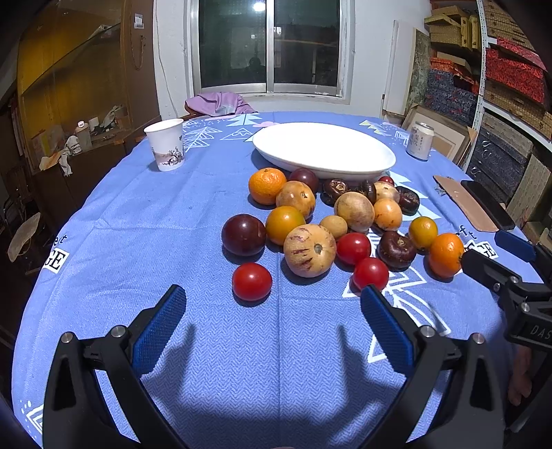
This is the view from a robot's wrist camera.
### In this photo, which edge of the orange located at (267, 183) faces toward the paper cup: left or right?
left

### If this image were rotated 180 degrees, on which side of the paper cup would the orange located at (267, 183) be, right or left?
left

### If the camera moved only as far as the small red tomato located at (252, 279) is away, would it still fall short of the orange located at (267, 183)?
yes

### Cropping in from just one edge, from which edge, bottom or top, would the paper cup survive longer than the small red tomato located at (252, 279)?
bottom

